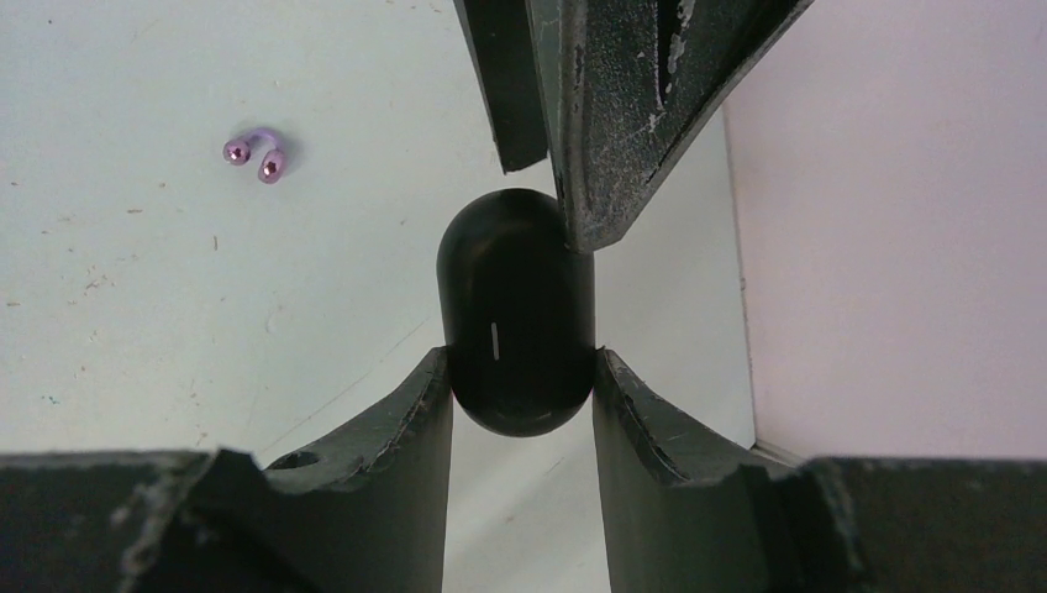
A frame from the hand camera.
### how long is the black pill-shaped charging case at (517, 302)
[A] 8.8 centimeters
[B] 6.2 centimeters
[B]

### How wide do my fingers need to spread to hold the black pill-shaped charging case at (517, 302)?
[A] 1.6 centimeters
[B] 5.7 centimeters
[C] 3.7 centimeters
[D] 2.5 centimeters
[C]

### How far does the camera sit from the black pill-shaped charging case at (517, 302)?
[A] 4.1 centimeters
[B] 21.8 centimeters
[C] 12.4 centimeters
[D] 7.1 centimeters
[C]

